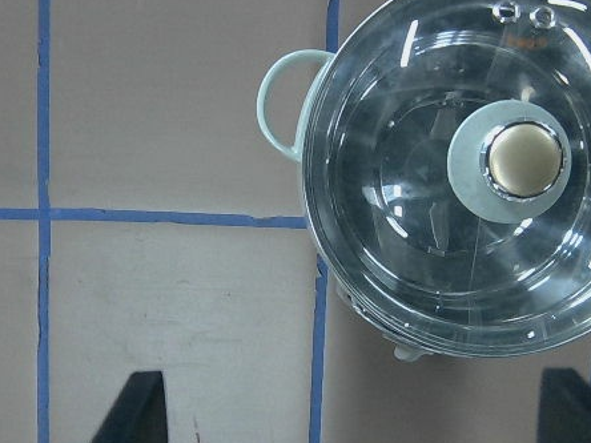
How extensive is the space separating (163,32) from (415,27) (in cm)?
23.0

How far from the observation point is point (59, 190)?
53.1cm

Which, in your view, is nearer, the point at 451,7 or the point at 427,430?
the point at 451,7

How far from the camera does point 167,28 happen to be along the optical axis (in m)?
0.519

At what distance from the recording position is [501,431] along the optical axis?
53.2 centimetres

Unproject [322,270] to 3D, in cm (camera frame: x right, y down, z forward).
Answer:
(2.3, 4.2, 52.8)

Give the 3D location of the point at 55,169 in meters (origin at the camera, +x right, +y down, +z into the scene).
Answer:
(-0.202, -0.044, 0.530)

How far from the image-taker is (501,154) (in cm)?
32.2

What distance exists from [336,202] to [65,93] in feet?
0.876

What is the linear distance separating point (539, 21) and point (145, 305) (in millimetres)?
373

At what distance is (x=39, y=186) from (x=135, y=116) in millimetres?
102

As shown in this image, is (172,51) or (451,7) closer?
(451,7)

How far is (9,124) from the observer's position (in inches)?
20.81

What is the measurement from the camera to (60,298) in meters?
0.538

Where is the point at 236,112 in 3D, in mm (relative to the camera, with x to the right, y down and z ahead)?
(-49, -91, 521)

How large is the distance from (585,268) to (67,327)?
415 millimetres

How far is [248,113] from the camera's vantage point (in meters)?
0.521

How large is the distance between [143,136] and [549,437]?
0.446 meters

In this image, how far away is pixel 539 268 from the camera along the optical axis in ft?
1.393

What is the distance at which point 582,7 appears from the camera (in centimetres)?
37.3
